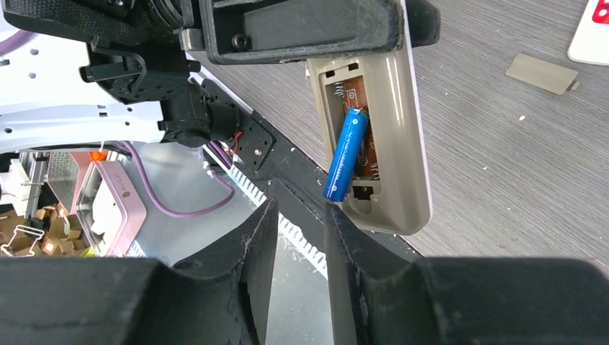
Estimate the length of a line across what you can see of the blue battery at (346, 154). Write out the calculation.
Real size ≈ 1.1 cm
Edges: (334, 151), (357, 158)
Apparent size = √((357 - 334)² + (158 - 151)²) = 24 px
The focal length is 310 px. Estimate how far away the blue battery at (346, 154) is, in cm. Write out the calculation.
Depth = focal length · real size / apparent size = 310 · 1.1 / 24 = 14.2 cm
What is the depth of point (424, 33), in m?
0.124
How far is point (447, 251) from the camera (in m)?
0.372
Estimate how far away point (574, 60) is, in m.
0.290
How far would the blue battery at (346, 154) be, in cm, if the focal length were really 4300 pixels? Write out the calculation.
Depth = focal length · real size / apparent size = 4300 · 1.1 / 24 = 197.1 cm
